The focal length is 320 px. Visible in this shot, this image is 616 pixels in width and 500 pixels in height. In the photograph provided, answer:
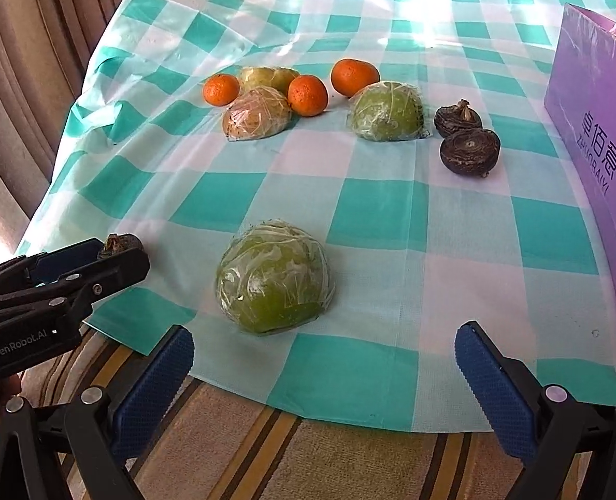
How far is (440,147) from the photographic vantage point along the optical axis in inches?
7.78

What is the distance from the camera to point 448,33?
1.317ft

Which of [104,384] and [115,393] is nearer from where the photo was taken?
[115,393]

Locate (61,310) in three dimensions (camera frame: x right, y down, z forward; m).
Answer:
(-0.098, 0.025, 0.098)

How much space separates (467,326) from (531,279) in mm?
78

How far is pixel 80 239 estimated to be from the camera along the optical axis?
21.0 centimetres

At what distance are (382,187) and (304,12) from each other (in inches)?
19.47

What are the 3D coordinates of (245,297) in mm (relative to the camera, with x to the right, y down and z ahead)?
(-27, 21, 136)

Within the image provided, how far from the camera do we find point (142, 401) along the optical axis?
70 millimetres

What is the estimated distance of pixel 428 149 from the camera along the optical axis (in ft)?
0.70

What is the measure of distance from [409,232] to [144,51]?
1.467ft

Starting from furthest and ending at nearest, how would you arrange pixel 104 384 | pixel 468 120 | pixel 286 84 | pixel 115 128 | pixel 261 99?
pixel 115 128
pixel 286 84
pixel 261 99
pixel 468 120
pixel 104 384

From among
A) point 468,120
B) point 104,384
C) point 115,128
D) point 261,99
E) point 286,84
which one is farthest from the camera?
point 115,128

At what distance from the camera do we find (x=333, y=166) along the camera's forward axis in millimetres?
220

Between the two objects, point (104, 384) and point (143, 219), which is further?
point (143, 219)

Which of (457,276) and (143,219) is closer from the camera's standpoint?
(457,276)

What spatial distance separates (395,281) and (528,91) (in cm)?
30.0

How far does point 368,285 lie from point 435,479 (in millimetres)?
98

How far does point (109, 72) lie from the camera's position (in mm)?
344

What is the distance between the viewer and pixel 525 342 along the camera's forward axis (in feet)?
0.40

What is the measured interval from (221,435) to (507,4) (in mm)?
702

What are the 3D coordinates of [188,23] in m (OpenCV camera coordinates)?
(-0.191, -0.346, 0.377)

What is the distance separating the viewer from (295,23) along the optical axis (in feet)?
1.57
